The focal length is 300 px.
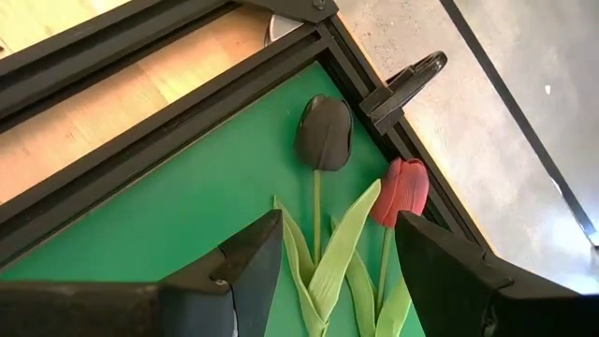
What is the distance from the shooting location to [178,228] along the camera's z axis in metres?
0.173

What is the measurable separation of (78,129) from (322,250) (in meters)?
0.155

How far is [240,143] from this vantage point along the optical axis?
0.187 meters

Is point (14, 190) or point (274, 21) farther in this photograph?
point (274, 21)

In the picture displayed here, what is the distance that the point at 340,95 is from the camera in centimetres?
21.0

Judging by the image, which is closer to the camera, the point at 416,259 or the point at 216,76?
the point at 416,259

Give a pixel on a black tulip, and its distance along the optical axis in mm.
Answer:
(324, 133), 180 mm

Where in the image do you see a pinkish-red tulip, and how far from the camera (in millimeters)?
[402,187], 188 millimeters

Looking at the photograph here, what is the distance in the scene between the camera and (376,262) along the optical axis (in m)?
0.206

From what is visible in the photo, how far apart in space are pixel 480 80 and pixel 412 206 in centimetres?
97.0

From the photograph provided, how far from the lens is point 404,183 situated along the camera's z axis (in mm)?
188

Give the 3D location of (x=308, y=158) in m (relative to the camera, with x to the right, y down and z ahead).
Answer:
(0.004, -0.008, 0.185)

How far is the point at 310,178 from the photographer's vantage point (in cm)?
19.9

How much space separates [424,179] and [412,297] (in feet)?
0.410

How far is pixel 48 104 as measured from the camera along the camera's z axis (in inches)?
6.01

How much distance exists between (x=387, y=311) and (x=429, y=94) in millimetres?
822

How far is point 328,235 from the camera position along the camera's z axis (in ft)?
0.654

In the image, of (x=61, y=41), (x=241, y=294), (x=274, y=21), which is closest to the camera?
(x=241, y=294)

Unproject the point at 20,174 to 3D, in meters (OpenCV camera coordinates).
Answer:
(-0.140, 0.001, 0.149)
